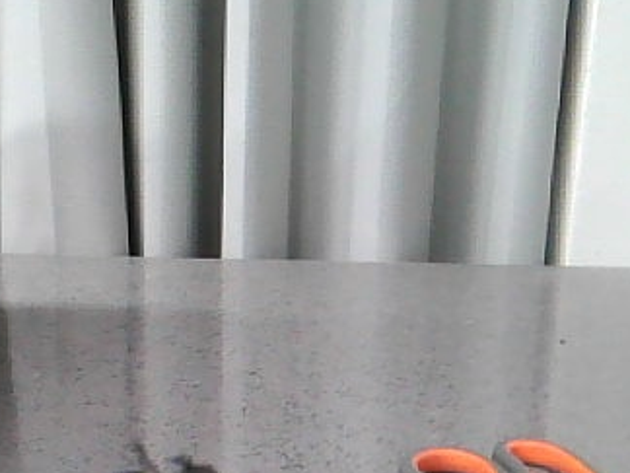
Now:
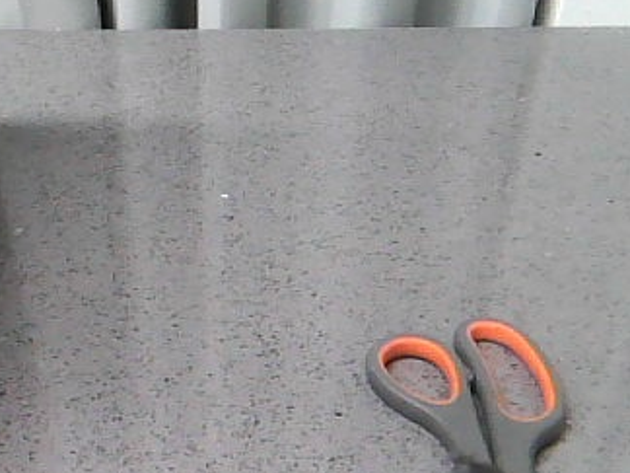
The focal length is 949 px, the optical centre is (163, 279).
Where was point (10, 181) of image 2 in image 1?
[32, 344]
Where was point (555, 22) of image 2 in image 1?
[565, 262]
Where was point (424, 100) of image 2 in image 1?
[443, 306]
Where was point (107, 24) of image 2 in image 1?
[136, 252]
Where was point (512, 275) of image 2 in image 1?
[548, 420]
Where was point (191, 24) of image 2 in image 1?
[215, 255]
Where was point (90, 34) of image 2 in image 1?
[119, 258]
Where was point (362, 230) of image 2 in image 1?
[388, 385]
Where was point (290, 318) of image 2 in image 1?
[316, 442]
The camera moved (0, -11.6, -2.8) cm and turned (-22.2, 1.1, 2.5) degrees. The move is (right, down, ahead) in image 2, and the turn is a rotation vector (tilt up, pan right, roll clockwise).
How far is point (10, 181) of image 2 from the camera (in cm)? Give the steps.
Same point in image 1: (32, 344)
Lens distortion: small
With the camera's turn undone = (32, 344) rotated by (22.2, -1.1, -2.5) degrees = (1, -28)
Disparity in y = -28 − 181 = -209 px
Pixels from centre = -28 − 279 = -307 px
Depth = (focal length × move down − pixels from centre × move ahead) ÷ disparity = (949 × (-11.6) − (-307) × (-2.8)) ÷ (-209) = (-11008.4 − 859.6) ÷ (-209) = -11868 ÷ (-209) = 56.8 cm
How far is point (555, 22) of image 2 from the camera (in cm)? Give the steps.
Same point in image 1: (565, 262)
Lens distortion: small
With the camera's turn undone = (565, 262) rotated by (22.2, -1.1, -2.5) degrees = (569, -146)
Disparity in y = -146 − 22 = -168 px
Pixels from centre = -146 − 279 = -425 px
Depth = (focal length × move down − pixels from centre × move ahead) ÷ disparity = (949 × (-11.6) − (-425) × (-2.8)) ÷ (-168) = (-11008.4 − 1190) ÷ (-168) = -12198.4 ÷ (-168) = 72.6 cm
